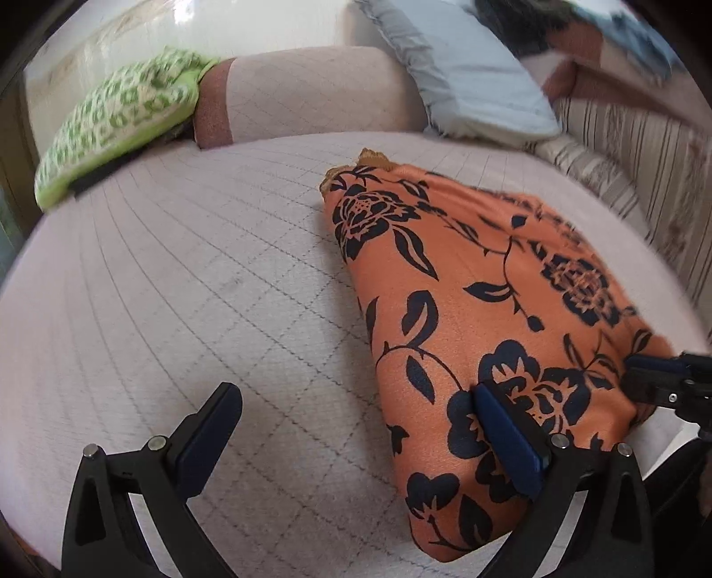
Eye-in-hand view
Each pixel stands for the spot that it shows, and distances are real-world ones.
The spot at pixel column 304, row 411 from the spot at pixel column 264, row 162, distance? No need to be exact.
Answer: 38 centimetres
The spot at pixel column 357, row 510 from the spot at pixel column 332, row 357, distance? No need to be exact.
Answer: 9 centimetres
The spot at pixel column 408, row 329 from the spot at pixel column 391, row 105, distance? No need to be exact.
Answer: 57 centimetres
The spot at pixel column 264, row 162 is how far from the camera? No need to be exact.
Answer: 37 centimetres
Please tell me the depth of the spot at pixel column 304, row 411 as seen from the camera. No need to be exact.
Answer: 14 centimetres
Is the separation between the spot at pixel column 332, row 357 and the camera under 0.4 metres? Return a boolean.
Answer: True
